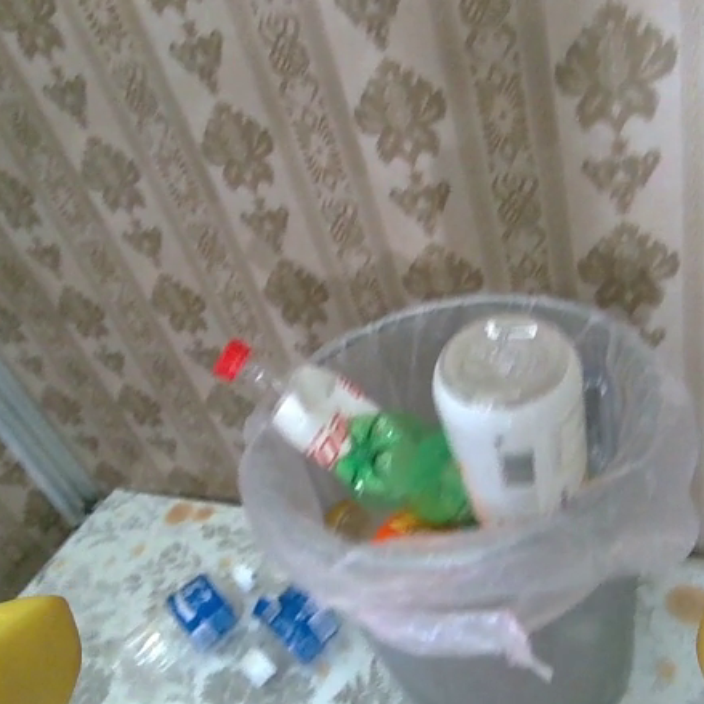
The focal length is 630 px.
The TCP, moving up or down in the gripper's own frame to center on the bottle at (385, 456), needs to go 5 inches down.
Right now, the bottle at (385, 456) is 11 inches from the gripper tips.
